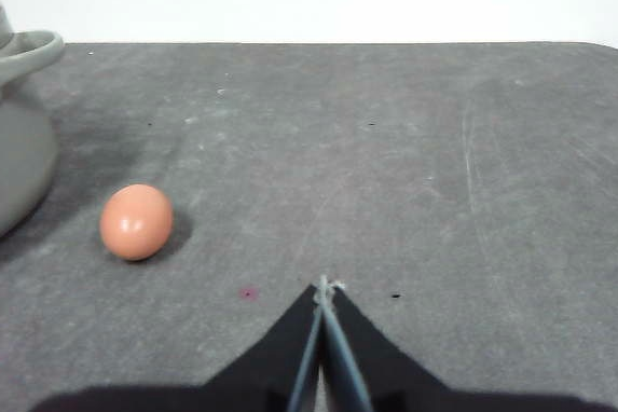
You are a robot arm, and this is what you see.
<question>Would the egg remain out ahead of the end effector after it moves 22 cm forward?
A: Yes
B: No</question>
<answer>B</answer>
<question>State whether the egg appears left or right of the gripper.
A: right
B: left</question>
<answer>B</answer>
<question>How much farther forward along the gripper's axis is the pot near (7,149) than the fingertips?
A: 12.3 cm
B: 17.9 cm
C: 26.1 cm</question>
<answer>B</answer>
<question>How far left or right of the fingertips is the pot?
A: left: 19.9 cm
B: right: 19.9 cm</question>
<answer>A</answer>
